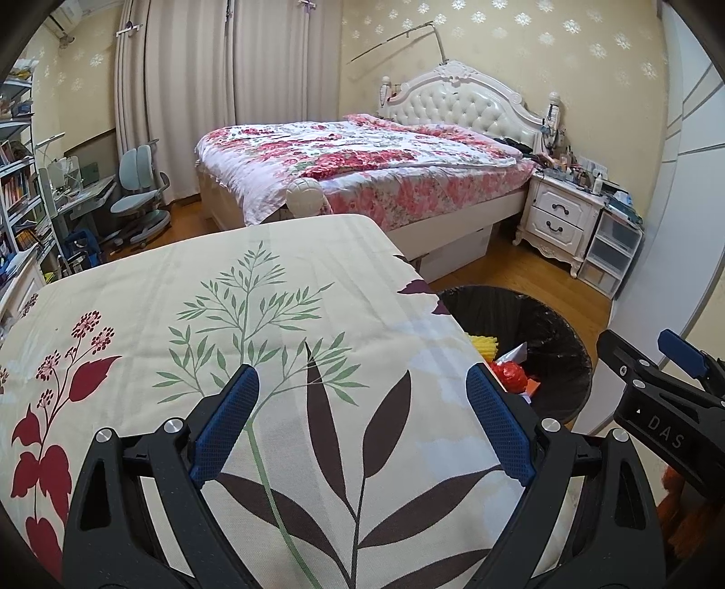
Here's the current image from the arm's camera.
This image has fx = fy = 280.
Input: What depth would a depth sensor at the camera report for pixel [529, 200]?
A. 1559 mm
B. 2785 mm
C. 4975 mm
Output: A
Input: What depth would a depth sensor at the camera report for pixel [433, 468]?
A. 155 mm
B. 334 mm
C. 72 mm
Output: A
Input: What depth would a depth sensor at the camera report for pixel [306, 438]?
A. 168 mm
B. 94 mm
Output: A
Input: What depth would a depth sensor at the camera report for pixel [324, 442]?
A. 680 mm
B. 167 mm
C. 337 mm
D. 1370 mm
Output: B
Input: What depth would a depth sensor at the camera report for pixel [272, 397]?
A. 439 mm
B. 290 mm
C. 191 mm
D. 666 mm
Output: C
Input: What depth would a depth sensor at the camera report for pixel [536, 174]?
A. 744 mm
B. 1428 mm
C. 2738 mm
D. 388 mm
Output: B
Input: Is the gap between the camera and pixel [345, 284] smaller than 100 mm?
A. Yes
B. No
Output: B
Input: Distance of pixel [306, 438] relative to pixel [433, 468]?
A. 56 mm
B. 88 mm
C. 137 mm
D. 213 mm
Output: B
